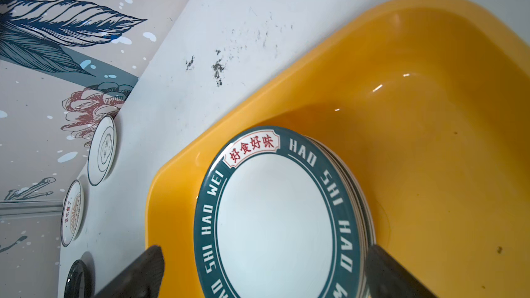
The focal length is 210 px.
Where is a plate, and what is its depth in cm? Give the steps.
Position in the image: (100, 158)
Edges: (94, 185), (109, 116)
Apparent size = √((109 − 94)² + (185 − 116)²) = 71 px
Real size ≈ 18.4 cm
Depth = focal length × real size / apparent size = 210 × 18.4 / 71 = 54.4 cm
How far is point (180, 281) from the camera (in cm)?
25.8
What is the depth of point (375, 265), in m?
0.087
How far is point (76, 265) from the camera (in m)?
0.531
